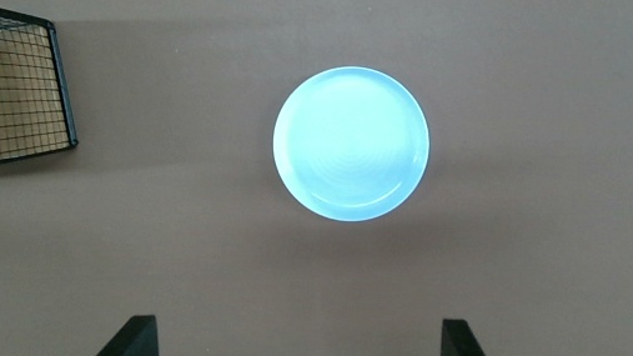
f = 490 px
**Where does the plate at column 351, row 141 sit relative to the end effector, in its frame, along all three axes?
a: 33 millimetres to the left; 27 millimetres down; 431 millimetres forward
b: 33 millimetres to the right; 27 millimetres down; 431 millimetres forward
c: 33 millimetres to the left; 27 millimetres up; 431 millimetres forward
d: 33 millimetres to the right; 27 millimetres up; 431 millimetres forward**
d: 33 millimetres to the right; 27 millimetres up; 431 millimetres forward

